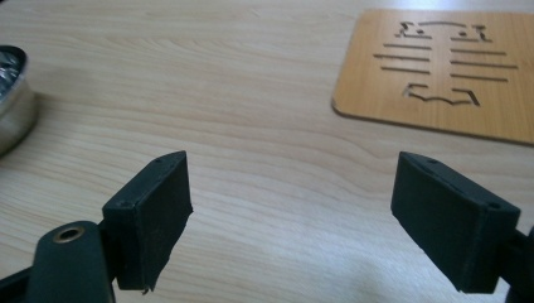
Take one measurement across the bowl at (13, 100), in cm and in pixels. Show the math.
Physical span ≈ 8.0 cm
Edges: (18, 48), (18, 140)
Span in pixels = 140 − 48 = 92 px
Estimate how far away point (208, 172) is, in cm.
18.6
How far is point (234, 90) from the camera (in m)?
0.23
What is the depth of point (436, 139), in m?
0.17
